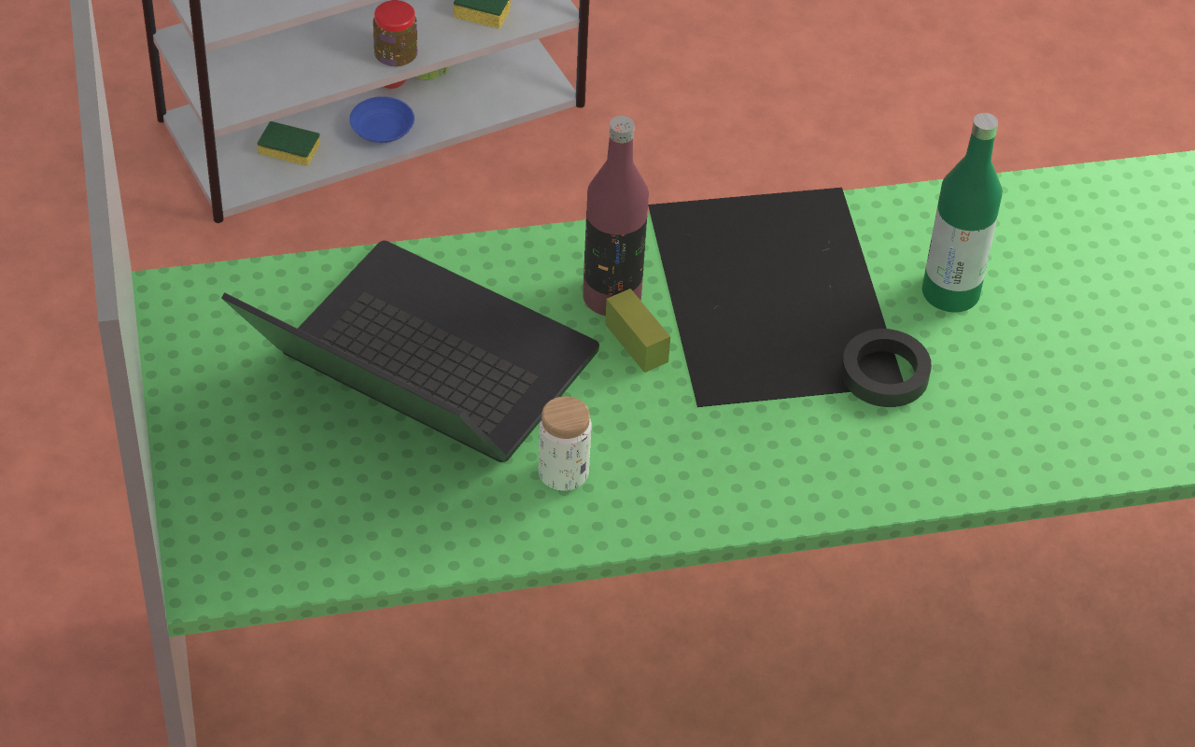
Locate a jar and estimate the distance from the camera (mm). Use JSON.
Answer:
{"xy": [564, 443], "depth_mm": 2983}

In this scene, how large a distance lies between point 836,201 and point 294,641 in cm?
108.3

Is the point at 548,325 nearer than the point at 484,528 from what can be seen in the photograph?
No

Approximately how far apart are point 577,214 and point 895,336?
1.31 m

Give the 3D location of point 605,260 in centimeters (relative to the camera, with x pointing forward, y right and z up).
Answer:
(317.1, 1.0, 14.2)

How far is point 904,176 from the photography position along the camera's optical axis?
451.5cm

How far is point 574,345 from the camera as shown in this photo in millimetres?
3196

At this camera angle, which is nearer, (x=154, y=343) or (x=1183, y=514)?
(x=154, y=343)

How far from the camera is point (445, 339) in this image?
319.5 cm

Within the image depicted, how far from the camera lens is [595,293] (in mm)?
3226

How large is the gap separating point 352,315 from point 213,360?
0.18 meters

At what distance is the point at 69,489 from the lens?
13.069 ft

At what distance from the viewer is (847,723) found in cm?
374.6

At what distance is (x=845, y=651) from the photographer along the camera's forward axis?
3.83m

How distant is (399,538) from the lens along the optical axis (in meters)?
3.00

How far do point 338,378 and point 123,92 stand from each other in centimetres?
162.5

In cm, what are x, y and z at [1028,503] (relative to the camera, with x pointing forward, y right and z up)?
(306.8, 52.2, -15.8)

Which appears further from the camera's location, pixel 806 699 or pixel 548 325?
pixel 806 699

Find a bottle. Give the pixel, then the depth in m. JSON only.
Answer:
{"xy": [964, 224], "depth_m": 3.153}
